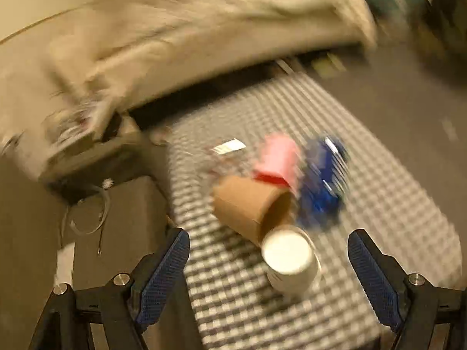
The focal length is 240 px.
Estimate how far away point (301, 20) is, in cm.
129.5
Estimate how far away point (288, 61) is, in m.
1.582
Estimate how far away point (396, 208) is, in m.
0.329
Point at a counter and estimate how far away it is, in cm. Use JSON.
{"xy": [392, 213], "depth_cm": 32.5}
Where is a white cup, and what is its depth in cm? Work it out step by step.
Pixel: (290, 259)
Endpoints: (268, 267), (316, 253)
Size in pixels = √((316 − 268)² + (267 − 253)²) = 50 px
Real size ≈ 5.3 cm
Depth = focal length × real size ÷ size in pixels = 240 × 5.3 ÷ 50 = 25.4 cm
